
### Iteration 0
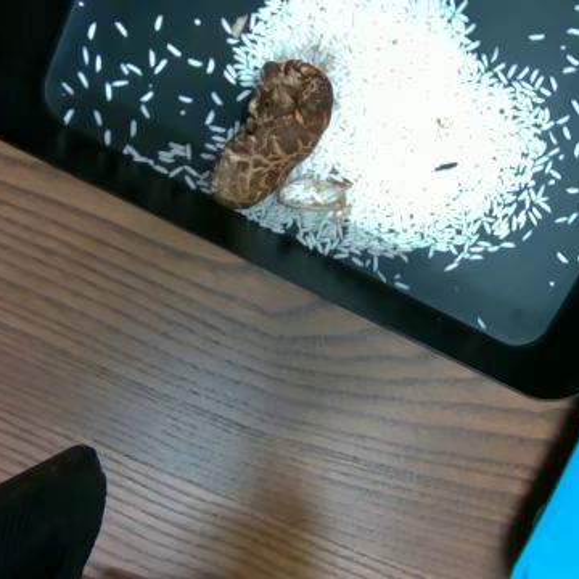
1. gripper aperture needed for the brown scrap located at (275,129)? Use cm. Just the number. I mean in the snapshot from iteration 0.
2.7

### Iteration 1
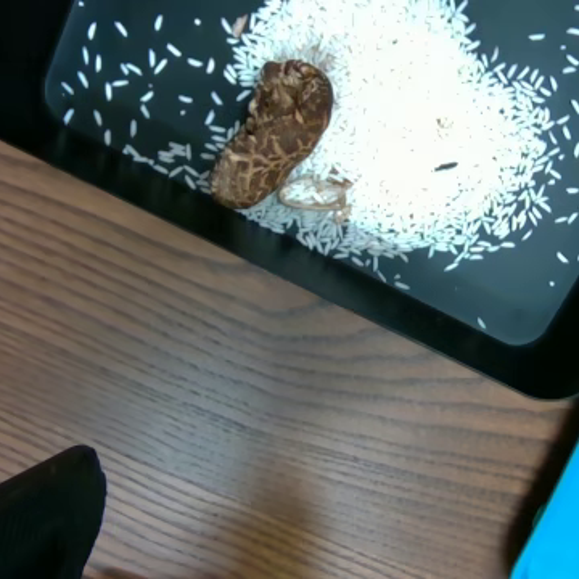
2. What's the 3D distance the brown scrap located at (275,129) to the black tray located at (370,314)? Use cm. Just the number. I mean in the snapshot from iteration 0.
8.4
